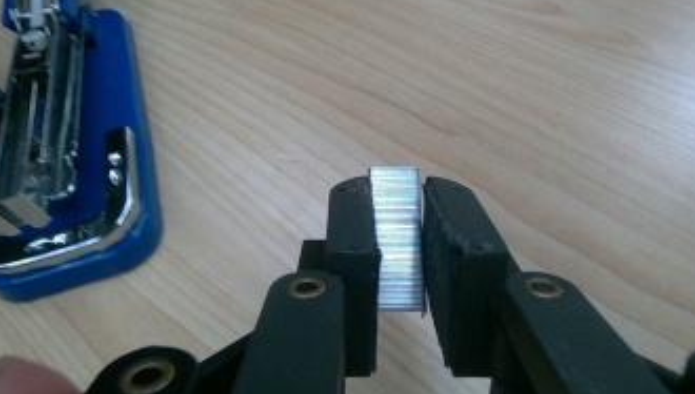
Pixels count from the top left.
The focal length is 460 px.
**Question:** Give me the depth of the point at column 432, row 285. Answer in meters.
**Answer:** I'd say 0.085 m.

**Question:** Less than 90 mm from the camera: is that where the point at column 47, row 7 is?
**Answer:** no

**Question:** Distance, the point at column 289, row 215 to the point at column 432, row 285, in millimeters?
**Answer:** It comes to 88 mm.

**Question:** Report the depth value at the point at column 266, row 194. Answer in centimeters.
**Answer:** The point at column 266, row 194 sits about 17.0 cm away.

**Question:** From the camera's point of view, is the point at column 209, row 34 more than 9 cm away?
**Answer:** yes

